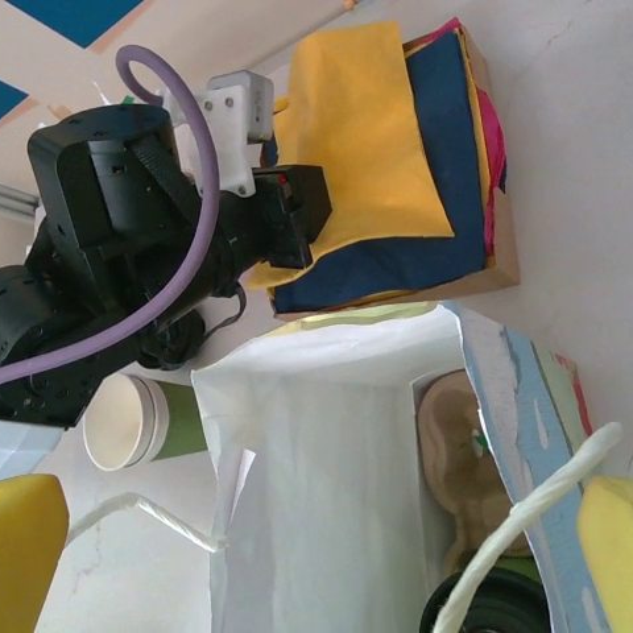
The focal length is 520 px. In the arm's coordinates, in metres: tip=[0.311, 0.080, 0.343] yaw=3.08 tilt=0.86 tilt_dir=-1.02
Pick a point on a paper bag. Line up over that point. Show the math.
Paper bag: at (331, 462)
Where the gripper would land: (582, 443)
Offset right in the image ≈ -0.108 m
Offset up in the image ≈ -0.008 m
Image right, in the arm's axes = (cos(yaw), sin(yaw)) = (cos(3.08), sin(3.08)) = (-0.998, 0.062)
Image up, in the arm's axes = (-sin(yaw), cos(yaw)) = (-0.062, -0.998)
Move = offset right × image right + offset up × image up = -0.108 × (-0.998, 0.062) + (-0.008) × (-0.062, -0.998) = (0.108, 0.001) m
Goal = tip + move = (0.311, 0.080) + (0.108, 0.001) = (0.419, 0.081) m
Distance to move = √(0.108² + 0.001²) = 0.108 m
Lined up before moving (within 0.02 m)? 0.108 ≥ 0.02, so no
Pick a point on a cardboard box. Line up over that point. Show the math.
Cardboard box: at (505, 271)
Where the gripper would land: (582, 443)
Offset right in the image ≈ -0.035 m
Offset up in the image ≈ 0.122 m
Image right, in the arm's axes = (cos(yaw), sin(yaw)) = (cos(3.08), sin(3.08)) = (-0.998, 0.062)
Image up, in the arm's axes = (-sin(yaw), cos(yaw)) = (-0.062, -0.998)
Move = offset right × image right + offset up × image up = -0.035 × (-0.998, 0.062) + 0.122 × (-0.062, -0.998) = (0.027, -0.124) m
Goal = tip + move = (0.311, 0.080) + (0.027, -0.124) = (0.338, -0.044) m
Distance to move = √(0.027² + (-0.124)²) = 0.127 m
Lined up before moving (within 0.02 m)? 0.127 ≥ 0.02, so no
